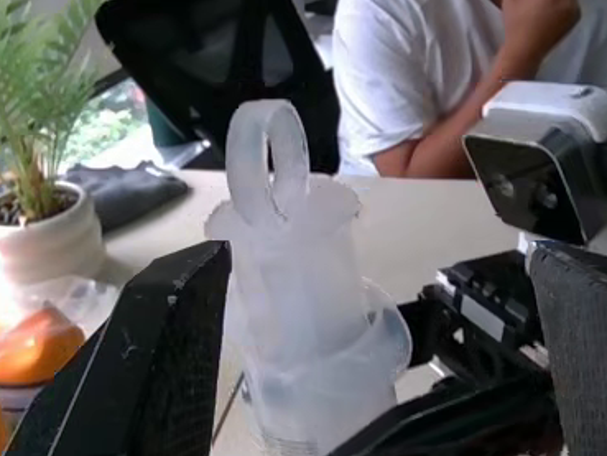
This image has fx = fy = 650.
camera range to the spot at pixel (393, 61)	88.7 centimetres
the spot at pixel (56, 22) depth (from camera)	44.4 centimetres
nearer the camera, the spot at pixel (448, 17) or the spot at pixel (569, 124)	the spot at pixel (569, 124)
the spot at pixel (300, 323) z-depth	15.3 centimetres
farthest of the spot at pixel (273, 135) and the spot at pixel (403, 418)	the spot at pixel (403, 418)
Euclidean distance the spot at pixel (300, 323) to the spot at pixel (569, 124)	9.7 centimetres
Euclidean the spot at pixel (403, 418)–the spot at pixel (273, 135)	8.2 centimetres
est. distance the spot at pixel (56, 22) to the spot at pixel (448, 17)	59.2 centimetres
